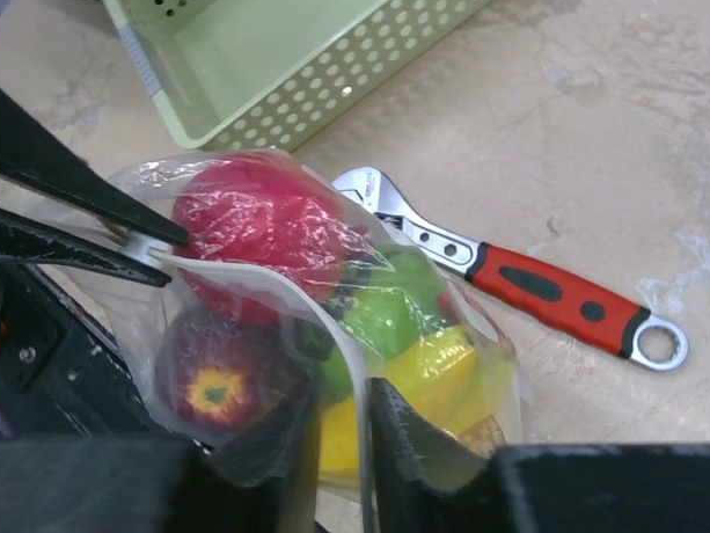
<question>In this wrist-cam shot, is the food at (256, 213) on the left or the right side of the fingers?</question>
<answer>Left</answer>
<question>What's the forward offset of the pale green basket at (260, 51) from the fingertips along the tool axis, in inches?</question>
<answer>14.9 inches</answer>
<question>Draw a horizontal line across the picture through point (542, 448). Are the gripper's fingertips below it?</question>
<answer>No</answer>
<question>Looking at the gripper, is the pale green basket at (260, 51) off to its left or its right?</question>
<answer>Left</answer>
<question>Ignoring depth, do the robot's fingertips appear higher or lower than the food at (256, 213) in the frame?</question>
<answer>Lower</answer>
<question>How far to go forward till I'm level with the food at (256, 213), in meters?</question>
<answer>0.069 meters</answer>
